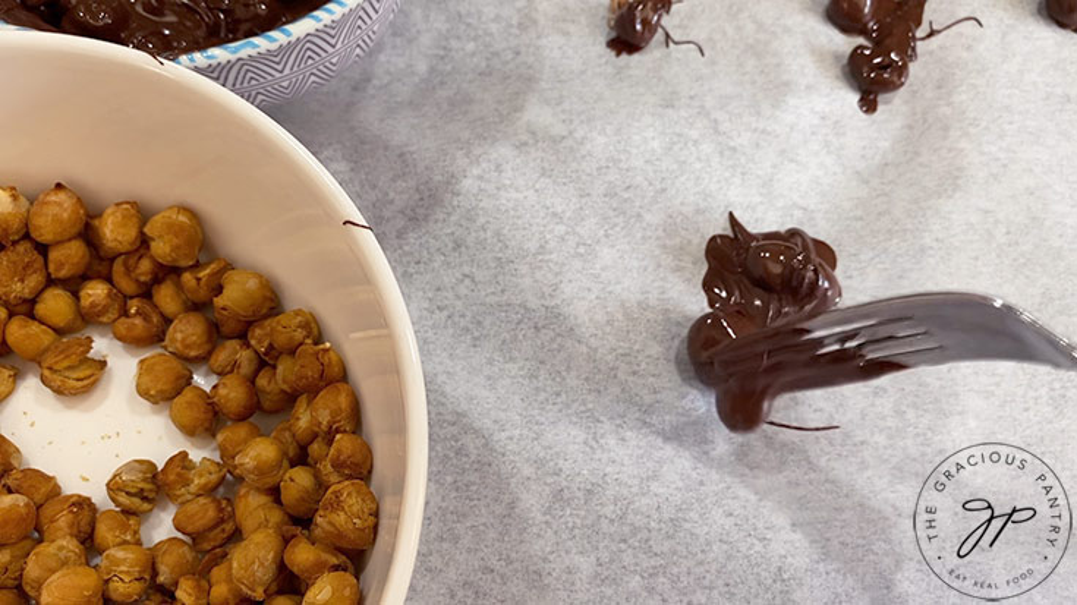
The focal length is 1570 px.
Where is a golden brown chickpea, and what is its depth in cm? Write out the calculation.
Pixel: (314, 560)
Edge pixels: (285, 554), (353, 567)
Apparent size = √((353 - 285)² + (567 - 554)²) = 69 px
True size ≈ 1.1 cm
Depth = focal length · true size / apparent size = 1570 · 1.1 / 69 = 25.0 cm
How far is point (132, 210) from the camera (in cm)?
27.0
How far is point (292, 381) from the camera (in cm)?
26.3
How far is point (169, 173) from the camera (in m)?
0.27
